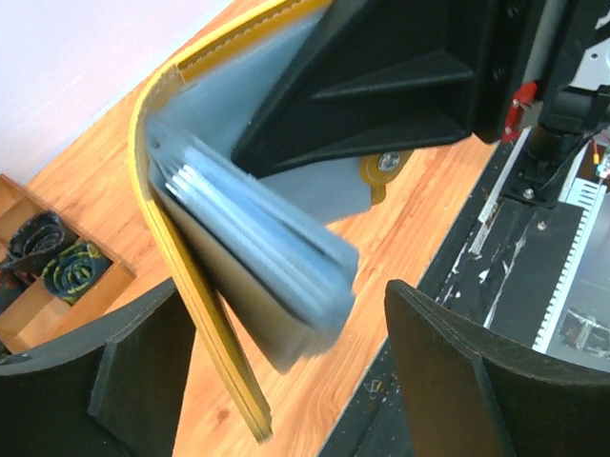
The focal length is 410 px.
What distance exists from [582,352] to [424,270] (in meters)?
0.191

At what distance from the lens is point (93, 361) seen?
0.077 meters

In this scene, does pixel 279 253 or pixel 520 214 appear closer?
pixel 279 253

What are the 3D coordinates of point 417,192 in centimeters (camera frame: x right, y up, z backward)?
(16.5, 5.2, -61.0)

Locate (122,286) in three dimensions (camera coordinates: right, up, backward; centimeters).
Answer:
(-26.4, -8.3, -58.4)

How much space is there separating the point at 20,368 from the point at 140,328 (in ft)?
0.113

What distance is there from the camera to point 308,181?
0.517ft

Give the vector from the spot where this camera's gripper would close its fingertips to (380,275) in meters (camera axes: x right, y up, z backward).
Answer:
(0.105, -0.042, -0.399)

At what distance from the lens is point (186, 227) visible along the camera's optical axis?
10.0cm

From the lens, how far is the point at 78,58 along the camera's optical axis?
75.2 centimetres

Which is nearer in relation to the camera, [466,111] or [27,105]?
[466,111]

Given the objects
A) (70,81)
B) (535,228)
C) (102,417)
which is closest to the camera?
(102,417)

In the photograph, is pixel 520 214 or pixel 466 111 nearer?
pixel 466 111

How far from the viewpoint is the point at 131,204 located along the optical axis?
683 millimetres

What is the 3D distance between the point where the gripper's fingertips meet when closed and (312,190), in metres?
0.038

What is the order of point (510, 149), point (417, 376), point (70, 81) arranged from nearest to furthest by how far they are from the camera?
point (417, 376) → point (510, 149) → point (70, 81)

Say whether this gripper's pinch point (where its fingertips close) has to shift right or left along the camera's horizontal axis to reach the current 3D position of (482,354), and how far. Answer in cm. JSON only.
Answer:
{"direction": "right", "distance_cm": 4.1}

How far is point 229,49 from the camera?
11.1cm

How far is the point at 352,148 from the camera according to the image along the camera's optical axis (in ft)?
0.467

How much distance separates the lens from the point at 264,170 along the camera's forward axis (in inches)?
5.58

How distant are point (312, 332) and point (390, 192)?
543 mm

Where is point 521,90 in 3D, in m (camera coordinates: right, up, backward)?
(0.064, 0.041, -0.123)

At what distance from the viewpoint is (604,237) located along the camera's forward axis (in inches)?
20.87

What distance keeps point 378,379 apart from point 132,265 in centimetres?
39.1

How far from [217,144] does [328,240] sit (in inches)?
2.24

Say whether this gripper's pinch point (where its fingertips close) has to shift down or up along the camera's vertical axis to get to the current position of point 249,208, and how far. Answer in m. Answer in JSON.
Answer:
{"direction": "up", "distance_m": 0.025}

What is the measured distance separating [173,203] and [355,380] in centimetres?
43.3
